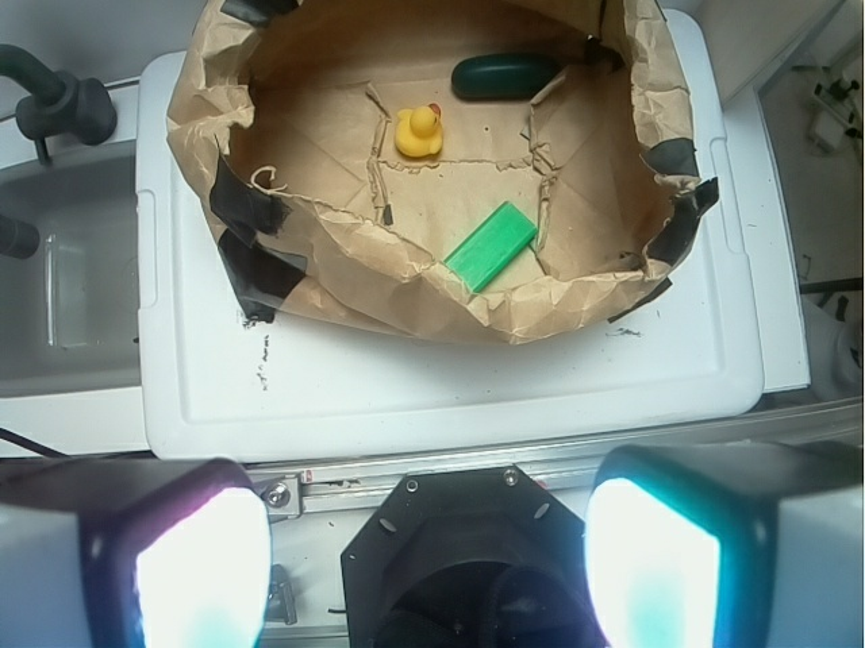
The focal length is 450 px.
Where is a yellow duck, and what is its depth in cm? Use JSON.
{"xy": [419, 128], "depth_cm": 28.6}
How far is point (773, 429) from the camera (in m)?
0.286
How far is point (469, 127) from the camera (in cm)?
30.6
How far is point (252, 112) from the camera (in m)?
0.203
